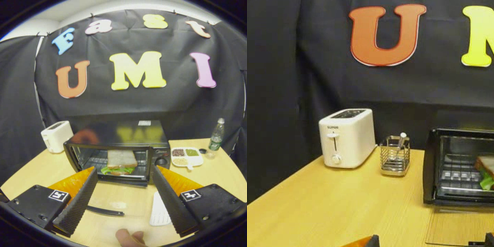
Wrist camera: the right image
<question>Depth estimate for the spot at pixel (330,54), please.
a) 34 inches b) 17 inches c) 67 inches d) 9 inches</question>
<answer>a</answer>
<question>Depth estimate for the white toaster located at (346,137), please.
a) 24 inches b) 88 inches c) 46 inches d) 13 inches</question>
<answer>a</answer>
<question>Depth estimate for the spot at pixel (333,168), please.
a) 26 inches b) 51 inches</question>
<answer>a</answer>
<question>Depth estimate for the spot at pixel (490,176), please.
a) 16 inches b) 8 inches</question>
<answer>a</answer>
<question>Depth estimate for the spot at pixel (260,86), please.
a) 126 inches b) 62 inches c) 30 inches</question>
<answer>c</answer>
